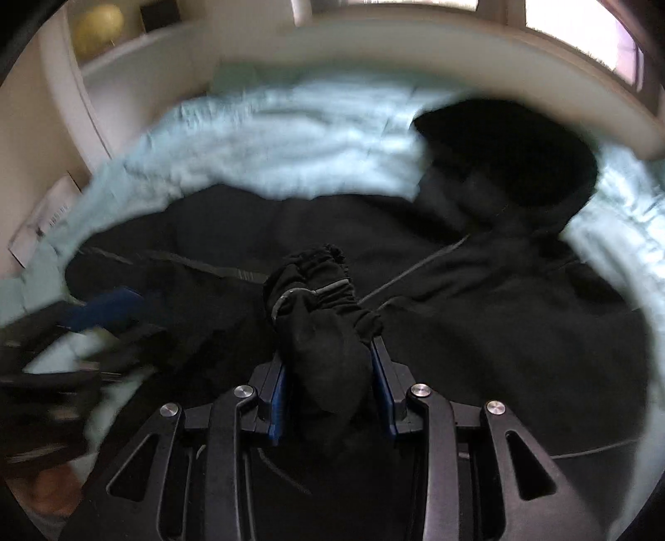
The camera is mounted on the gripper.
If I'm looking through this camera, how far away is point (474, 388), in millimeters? 150
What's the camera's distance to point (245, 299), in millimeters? 198
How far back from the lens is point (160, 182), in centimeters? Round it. 40
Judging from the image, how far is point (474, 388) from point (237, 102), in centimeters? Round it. 86
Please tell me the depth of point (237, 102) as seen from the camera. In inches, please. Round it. 24
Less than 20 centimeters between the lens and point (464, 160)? nope
